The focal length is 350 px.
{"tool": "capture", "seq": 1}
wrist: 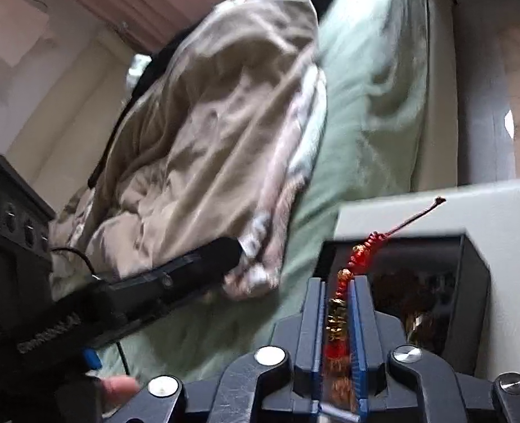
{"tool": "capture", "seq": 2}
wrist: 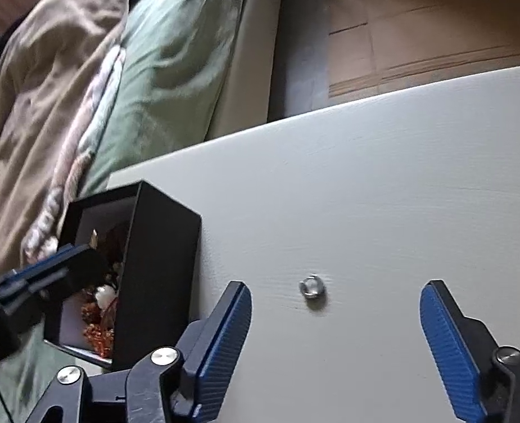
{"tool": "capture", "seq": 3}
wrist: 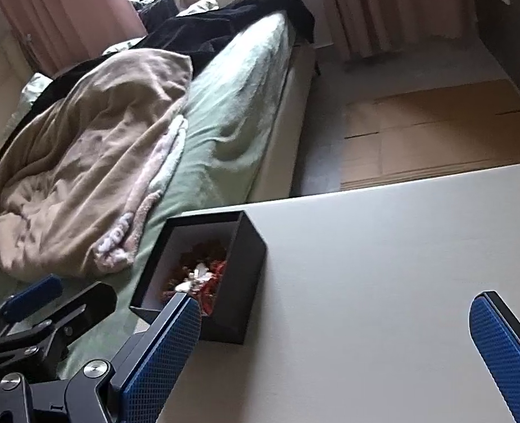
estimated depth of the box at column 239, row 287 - 32 cm.
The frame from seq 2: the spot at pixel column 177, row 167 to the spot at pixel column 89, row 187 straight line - 17 cm.
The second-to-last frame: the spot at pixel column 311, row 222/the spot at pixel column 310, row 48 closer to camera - The spot at pixel column 311, row 222.
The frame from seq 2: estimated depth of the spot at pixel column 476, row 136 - 16 cm.
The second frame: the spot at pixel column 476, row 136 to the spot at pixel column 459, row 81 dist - 4 cm.
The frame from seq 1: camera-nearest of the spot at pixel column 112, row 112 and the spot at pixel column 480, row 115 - The spot at pixel column 480, row 115.
